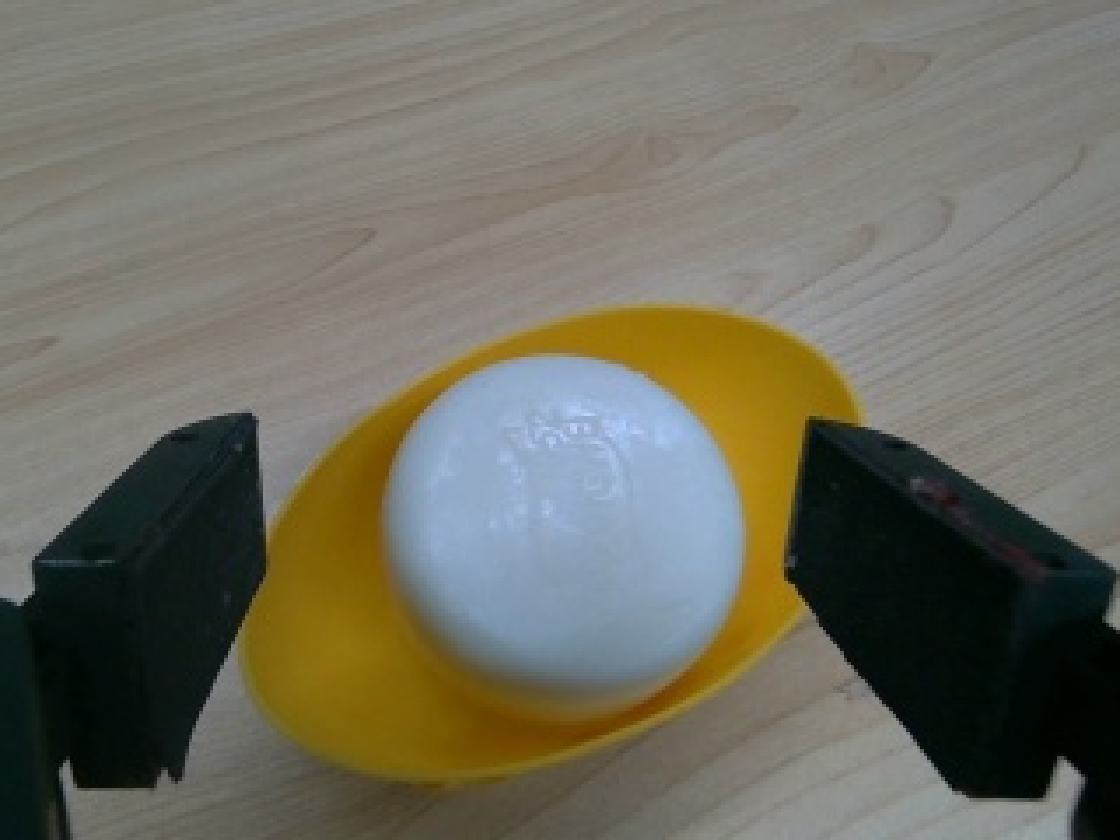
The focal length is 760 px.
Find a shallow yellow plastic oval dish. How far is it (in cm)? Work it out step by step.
Location: (334, 631)
Opposite edges: (490, 341), (613, 739)
Apparent size = √((613 − 490)² + (739 − 341)²) = 417 px
Real size ≈ 7.8 cm
Distance from the camera = focal length × real size / apparent size = 760 × 7.8 / 417 = 14.2 cm
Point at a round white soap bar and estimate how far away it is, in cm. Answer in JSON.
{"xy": [561, 530], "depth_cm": 12.6}
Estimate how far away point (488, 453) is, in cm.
13.3
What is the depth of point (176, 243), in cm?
23.3
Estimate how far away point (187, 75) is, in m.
0.268
